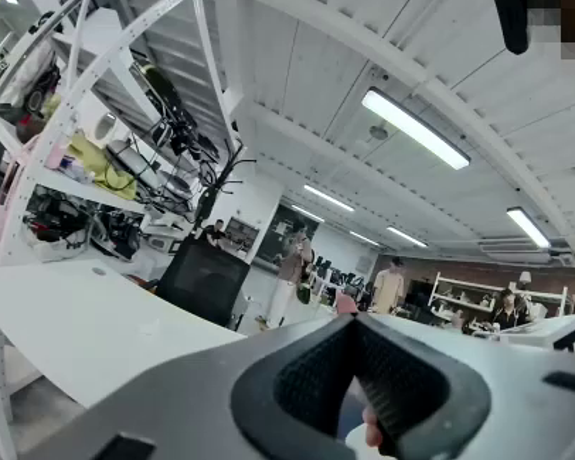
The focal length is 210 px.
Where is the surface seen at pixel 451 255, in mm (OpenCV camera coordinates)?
(3812, 711, 4105)

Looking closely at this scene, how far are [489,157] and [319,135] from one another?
7.968ft

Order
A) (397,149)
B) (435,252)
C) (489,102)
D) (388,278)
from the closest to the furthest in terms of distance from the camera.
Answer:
(489,102) < (397,149) < (388,278) < (435,252)

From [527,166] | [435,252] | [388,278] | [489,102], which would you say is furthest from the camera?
[435,252]

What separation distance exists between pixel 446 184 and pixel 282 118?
2.743 m

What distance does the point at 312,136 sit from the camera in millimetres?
3173

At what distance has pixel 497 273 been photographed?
2973 millimetres

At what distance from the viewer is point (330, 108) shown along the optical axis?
7.849 feet

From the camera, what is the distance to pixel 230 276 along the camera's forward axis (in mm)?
1472

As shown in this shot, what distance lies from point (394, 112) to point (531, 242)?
362.4 cm

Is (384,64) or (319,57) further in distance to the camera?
(319,57)

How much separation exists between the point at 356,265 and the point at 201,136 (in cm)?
447.7

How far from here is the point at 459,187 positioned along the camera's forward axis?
236.1 cm

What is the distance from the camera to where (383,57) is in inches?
47.20

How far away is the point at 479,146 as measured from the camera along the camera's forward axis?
1.524 meters

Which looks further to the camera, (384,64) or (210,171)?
(210,171)

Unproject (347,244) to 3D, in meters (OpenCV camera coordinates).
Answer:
(1.459, 0.367, 5.120)

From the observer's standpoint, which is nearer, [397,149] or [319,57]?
[319,57]

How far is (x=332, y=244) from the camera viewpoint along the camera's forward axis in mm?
5108

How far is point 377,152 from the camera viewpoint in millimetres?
2749

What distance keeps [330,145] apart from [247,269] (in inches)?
98.46

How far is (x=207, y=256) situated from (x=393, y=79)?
2133 millimetres

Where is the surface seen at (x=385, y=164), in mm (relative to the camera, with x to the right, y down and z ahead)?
(1479, -1005, 2924)
